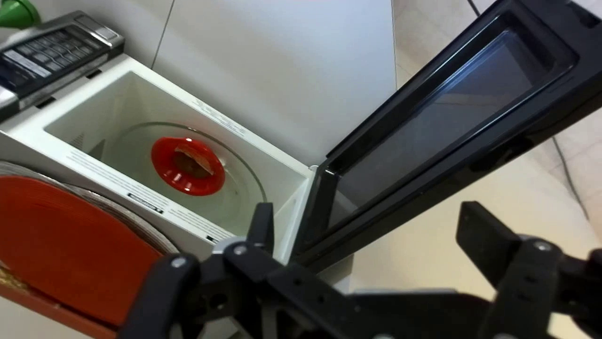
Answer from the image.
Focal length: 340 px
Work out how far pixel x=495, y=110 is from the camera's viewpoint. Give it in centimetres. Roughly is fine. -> 37 centimetres
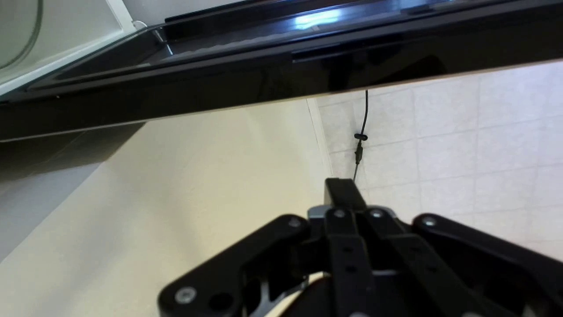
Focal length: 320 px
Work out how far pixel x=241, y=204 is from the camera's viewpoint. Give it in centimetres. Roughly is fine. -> 51 centimetres
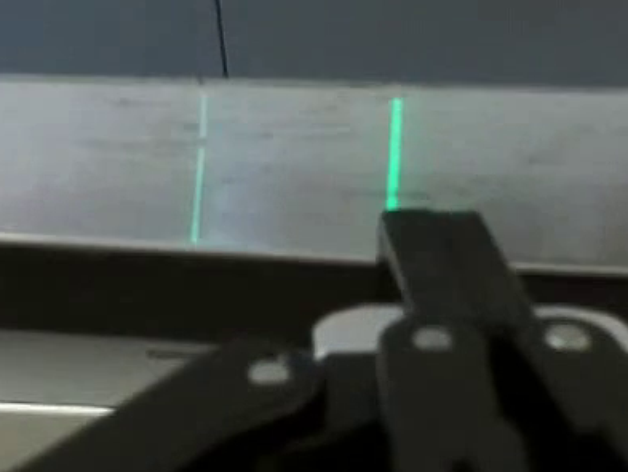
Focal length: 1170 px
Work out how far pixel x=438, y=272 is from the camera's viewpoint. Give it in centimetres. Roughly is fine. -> 15 centimetres
